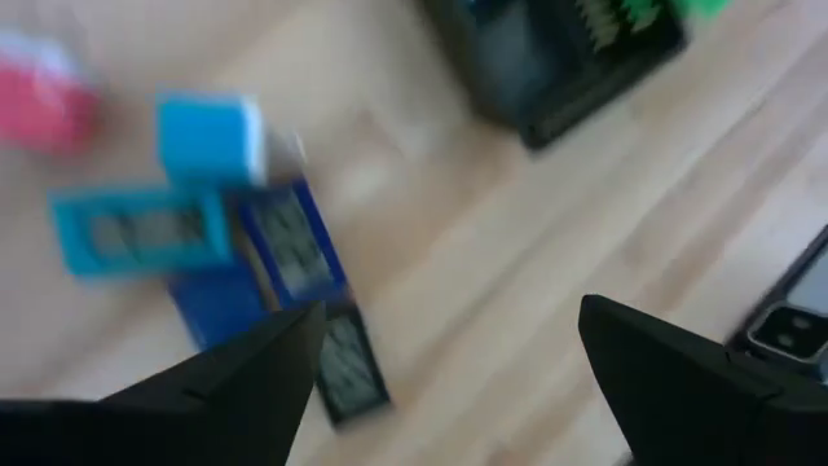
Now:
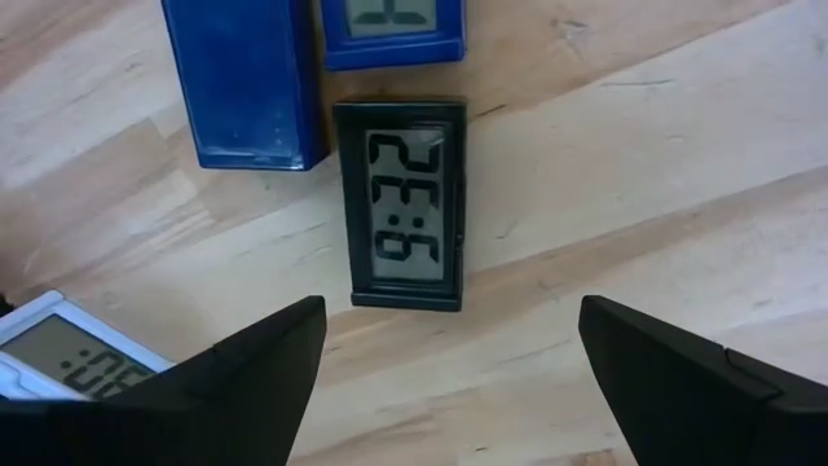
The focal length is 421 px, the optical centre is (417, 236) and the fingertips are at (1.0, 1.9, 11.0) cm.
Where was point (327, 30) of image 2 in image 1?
[278, 290]
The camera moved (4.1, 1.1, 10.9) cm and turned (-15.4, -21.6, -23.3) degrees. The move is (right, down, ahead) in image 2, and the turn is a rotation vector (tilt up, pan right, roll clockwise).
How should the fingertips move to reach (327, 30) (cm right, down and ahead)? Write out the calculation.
Match in image 1: (278, 290)
Lens distortion: small
Corrected for the turn = (278, 290) rotated by (15.4, 21.6, 23.3) degrees = (451, 152)
Disparity in x = 451 - 327 = 124 px
Pixels from centre = 451 - 417 = 34 px
Depth = (focal length * move right - pixels from centre * move ahead) / disparity = (421 * 4.1 - 34 * 10.9) / 124 = (1726.1 - 370.6) / 124 = 1355.5 / 124 = 10.9 cm
Right of the camera = (x - centre x) * depth / focal length = (327 - 417) * 10.9 / 421 = -2.3 cm
Down from the camera = (y - centre y) * depth / focal length = (30 - 236) * 10.9 / 421 = -5.3 cm
Offset = (right, down, depth) - fingertips = (-2.3, -5.3, 10.9) - (1.0, 1.9, 11.0) = (-3.3, -7.2, -0.1) cm
Would closing now pinch that exact spot? no
